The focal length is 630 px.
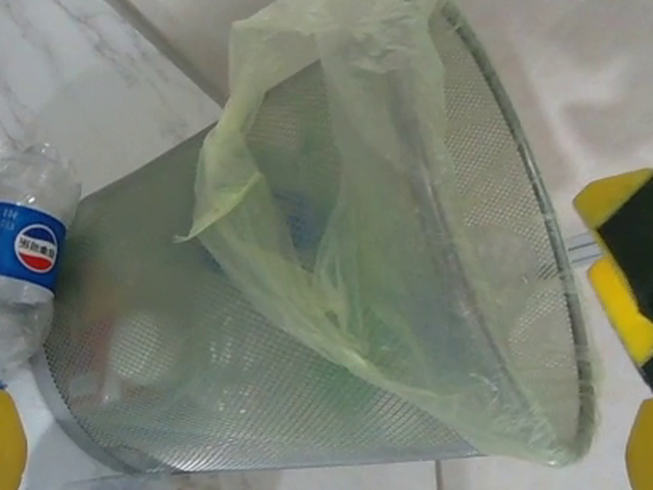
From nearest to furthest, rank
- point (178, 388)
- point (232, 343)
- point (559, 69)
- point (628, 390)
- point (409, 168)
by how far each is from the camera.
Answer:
point (409, 168)
point (232, 343)
point (178, 388)
point (559, 69)
point (628, 390)

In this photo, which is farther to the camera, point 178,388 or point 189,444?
point 189,444

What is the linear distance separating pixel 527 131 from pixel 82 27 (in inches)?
19.08

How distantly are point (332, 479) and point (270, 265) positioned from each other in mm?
420

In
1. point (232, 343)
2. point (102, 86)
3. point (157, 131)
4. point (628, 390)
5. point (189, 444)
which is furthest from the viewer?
point (628, 390)

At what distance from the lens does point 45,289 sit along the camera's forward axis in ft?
1.135

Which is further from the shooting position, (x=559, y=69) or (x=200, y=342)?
(x=559, y=69)

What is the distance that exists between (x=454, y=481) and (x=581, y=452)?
23.38 inches

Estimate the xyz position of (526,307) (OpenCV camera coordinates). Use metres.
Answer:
(0.139, 0.043, 0.437)

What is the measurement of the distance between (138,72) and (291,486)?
395 millimetres

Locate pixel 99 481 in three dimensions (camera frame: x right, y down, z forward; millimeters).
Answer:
(-131, 137, 361)

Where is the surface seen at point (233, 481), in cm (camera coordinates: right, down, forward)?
(-7.4, 19.0, 50.4)

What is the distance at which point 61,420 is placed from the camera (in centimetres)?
38.4

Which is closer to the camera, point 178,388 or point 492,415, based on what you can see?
point 492,415

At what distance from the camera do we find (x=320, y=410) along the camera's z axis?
29.8 centimetres

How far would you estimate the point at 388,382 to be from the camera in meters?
0.258

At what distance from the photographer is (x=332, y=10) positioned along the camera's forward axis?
0.250 meters

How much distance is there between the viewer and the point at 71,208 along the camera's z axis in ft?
1.225

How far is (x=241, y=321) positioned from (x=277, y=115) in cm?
9.7

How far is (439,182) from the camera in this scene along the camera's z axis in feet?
0.752

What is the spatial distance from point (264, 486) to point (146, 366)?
0.814ft

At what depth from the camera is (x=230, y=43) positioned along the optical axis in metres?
0.309

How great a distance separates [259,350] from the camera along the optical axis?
0.293 meters
